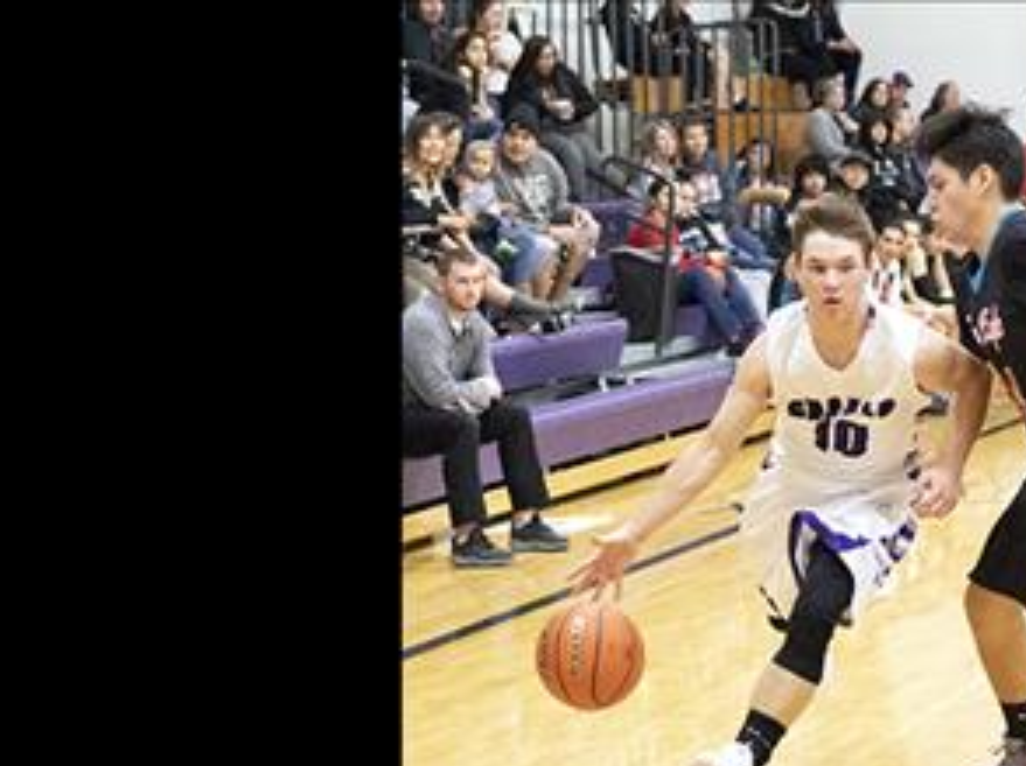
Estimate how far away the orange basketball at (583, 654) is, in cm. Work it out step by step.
Edge pixels: (590, 597), (590, 712)
Actual size ≈ 22.2 cm
Size in pixels = 712 − 597 = 115 px
Focal length ≈ 2930 px
Distance = focal length × actual size / size in pixels = 2930 × 22.2 / 115 = 565.6 cm
